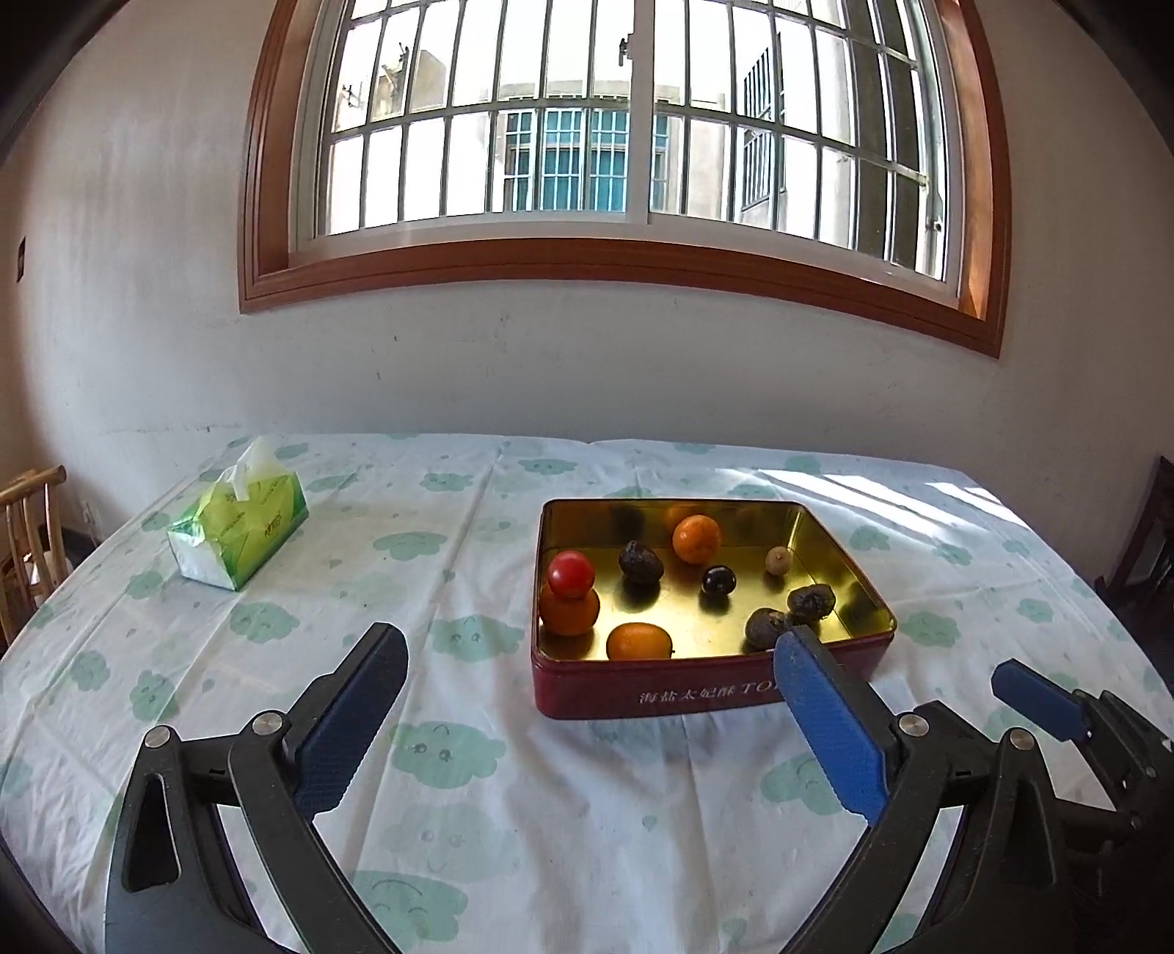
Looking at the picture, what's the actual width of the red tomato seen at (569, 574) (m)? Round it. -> Just about 0.03m.
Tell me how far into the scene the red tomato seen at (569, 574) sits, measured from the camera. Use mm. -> I'd say 277mm.
